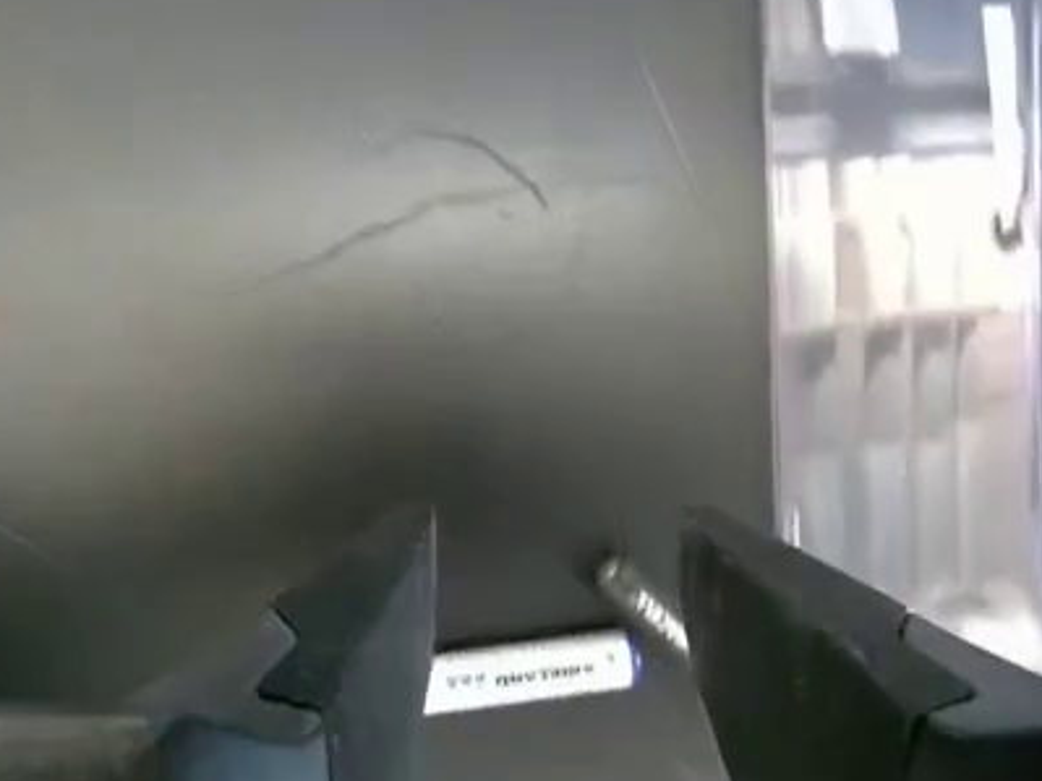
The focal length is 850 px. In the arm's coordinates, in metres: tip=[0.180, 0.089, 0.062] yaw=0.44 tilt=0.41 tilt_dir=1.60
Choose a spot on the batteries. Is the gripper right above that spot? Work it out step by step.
Batteries: at (531, 677)
Spot straight below the gripper: (471, 500)
Offset right in the image ≈ 0.013 m
Offset up in the image ≈ -0.037 m
Image right, in the arm's axes = (cos(yaw), sin(yaw)) = (cos(0.44), sin(0.44)) = (0.905, 0.426)
Image up, in the arm's axes = (-sin(yaw), cos(yaw)) = (-0.426, 0.905)
Move = offset right · image right + offset up · image up = 0.013 · (0.905, 0.426) + (-0.037) · (-0.426, 0.905) = (0.028, -0.028) m
Target = tip + move = (0.180, 0.089) + (0.028, -0.028) = (0.208, 0.061) m
Distance to move = √(0.028² + (-0.028)²) = 0.040 m
Lined up (within 0.02 m)? 0.040 ≥ 0.02, so no
